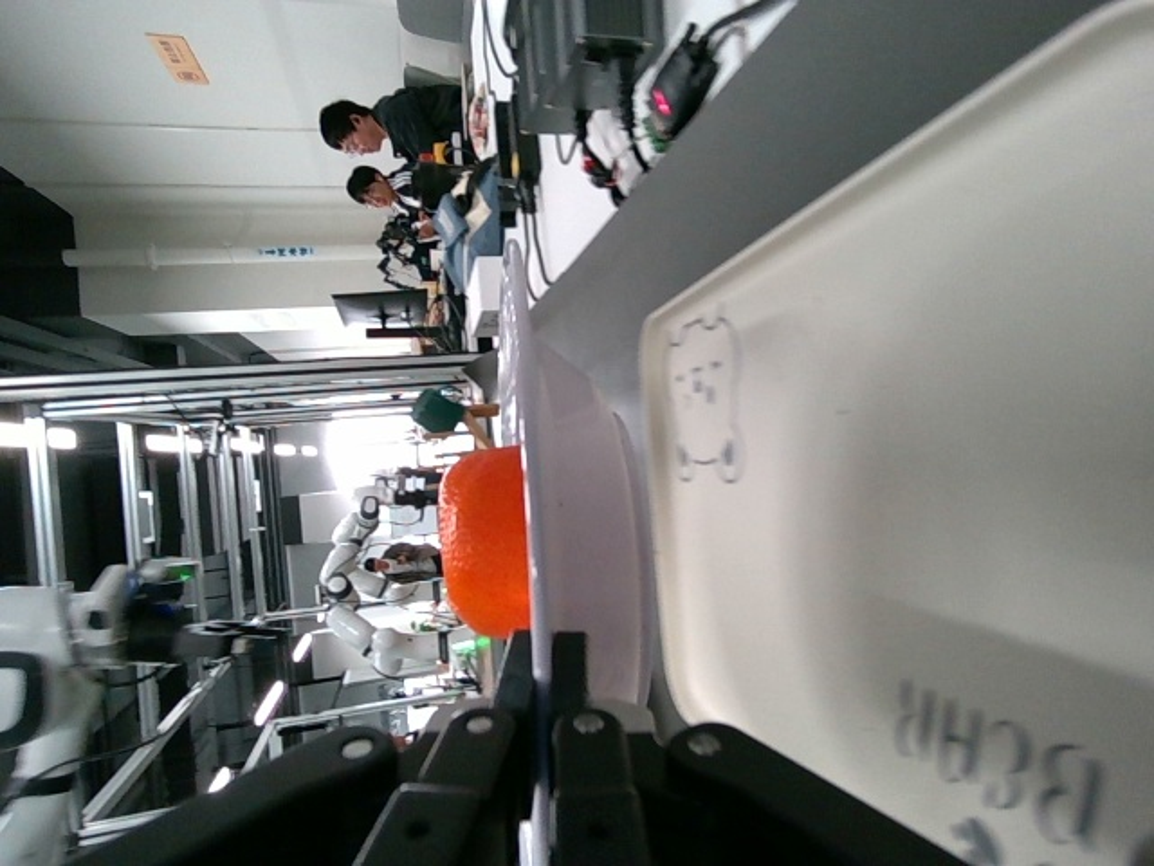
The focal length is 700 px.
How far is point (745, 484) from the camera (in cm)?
36.3
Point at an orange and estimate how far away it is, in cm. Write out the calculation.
Location: (484, 542)
Opposite edges: (476, 451), (492, 636)
Size in pixels = √((492 - 476)² + (636 - 451)²) = 186 px
True size ≈ 6.0 cm
Depth = focal length · true size / size in pixels = 700 · 6.0 / 186 = 22.6 cm
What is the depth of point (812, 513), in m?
0.30
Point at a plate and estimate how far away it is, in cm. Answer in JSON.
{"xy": [577, 524], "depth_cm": 16.9}
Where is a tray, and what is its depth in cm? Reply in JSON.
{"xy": [938, 415], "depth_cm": 22.2}
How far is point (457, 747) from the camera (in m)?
0.11
